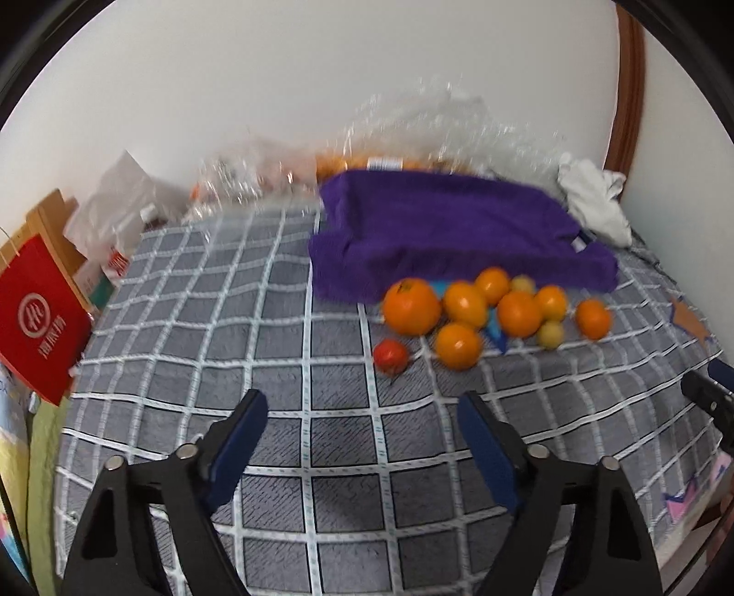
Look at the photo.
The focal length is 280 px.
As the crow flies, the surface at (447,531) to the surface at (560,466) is 3.5 inches.
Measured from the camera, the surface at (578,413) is 6.1 inches away.
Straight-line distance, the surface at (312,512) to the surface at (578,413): 7.5 inches.
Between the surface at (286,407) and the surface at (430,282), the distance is 6.2 inches.
